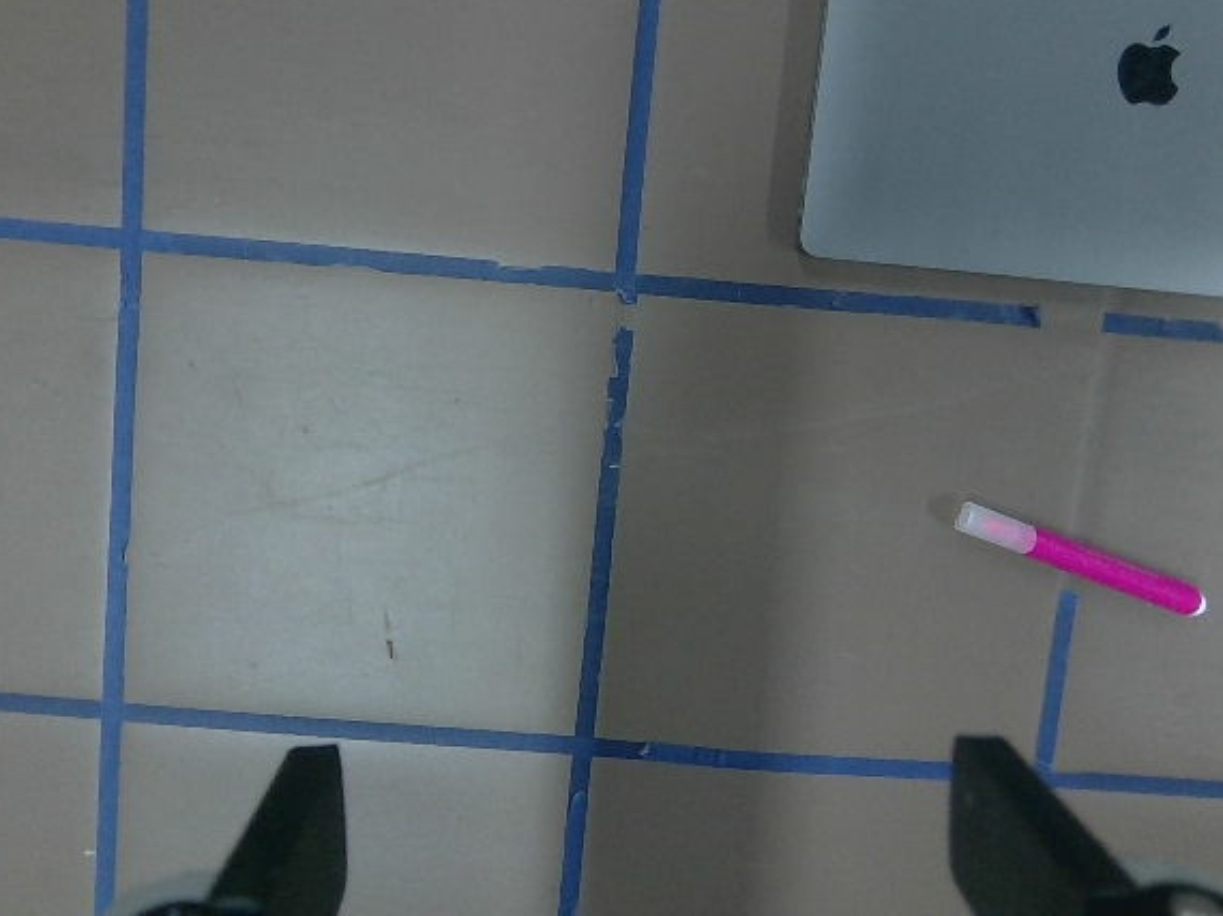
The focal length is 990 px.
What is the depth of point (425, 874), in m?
0.520
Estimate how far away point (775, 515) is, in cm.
49.9
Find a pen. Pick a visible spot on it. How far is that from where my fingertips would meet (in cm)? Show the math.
Where the fingertips would meet: pixel (640, 760), depth: about 16.0 cm
Pen: pixel (983, 524), depth: about 49.6 cm
Forward = object depth - fingertip depth = 49.6 - 16.0 = 33.6 cm
Right of the fingertips: about 19.6 cm
Down from the fingertips: about 0.4 cm
Total distance = sqrt(forward^2 + right^2 + down^2) = sqrt(33.6^2 + 19.6^2 + 0.4^2) = 38.9 cm
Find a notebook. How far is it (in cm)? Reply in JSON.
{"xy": [1033, 84], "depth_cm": 46.7}
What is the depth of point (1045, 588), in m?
0.508
